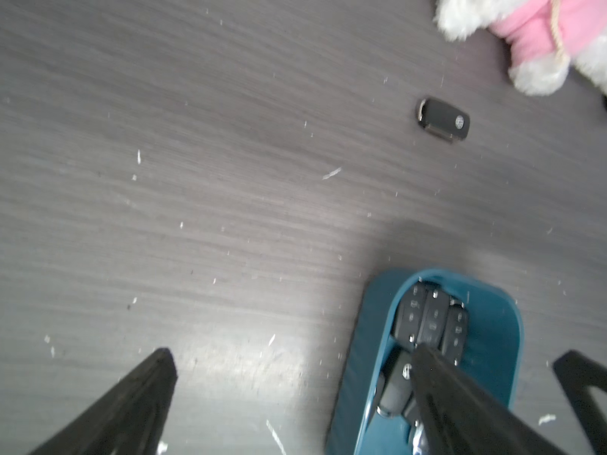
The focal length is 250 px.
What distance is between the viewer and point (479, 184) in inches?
13.53

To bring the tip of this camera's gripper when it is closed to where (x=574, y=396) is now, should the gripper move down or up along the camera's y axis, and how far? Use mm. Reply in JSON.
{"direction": "down", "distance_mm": 32}

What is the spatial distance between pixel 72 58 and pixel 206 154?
0.128m

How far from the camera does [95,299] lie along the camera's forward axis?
208mm

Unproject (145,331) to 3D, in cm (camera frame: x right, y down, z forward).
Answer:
(-14.1, 8.7, 22.1)

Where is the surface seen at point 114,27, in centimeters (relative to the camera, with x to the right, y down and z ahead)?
(-16.7, -16.4, 20.9)

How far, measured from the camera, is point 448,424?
8.3cm

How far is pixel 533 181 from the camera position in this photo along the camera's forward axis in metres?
0.375

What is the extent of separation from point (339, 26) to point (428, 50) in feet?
0.390

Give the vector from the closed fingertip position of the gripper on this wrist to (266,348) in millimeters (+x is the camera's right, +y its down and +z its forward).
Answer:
(-32, 65, 159)

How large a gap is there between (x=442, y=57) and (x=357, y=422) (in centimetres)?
38.9

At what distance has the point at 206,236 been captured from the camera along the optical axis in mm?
236

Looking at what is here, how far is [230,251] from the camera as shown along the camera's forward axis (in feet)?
0.799

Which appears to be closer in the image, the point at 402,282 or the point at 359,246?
the point at 402,282

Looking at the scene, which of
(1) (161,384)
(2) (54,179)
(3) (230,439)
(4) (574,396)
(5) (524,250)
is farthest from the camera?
(5) (524,250)

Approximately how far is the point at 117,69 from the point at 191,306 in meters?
0.208

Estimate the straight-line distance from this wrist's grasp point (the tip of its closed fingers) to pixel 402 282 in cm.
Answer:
16.6

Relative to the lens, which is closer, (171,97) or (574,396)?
(574,396)

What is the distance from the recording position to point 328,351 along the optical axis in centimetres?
27.7

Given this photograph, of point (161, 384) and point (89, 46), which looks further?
point (89, 46)

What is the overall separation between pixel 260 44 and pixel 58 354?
0.318 m

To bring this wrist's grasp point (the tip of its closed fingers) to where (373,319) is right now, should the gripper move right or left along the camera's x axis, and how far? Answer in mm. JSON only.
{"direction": "right", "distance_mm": 70}

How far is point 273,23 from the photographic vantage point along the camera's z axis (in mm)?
254

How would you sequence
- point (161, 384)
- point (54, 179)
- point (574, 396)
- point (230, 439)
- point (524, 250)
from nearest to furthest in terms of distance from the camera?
1. point (161, 384)
2. point (574, 396)
3. point (54, 179)
4. point (230, 439)
5. point (524, 250)

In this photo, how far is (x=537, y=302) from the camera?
0.377 meters

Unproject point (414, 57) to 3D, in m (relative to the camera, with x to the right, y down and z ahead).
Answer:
(0.132, -0.192, 0.309)

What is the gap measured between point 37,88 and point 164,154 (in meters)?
0.106
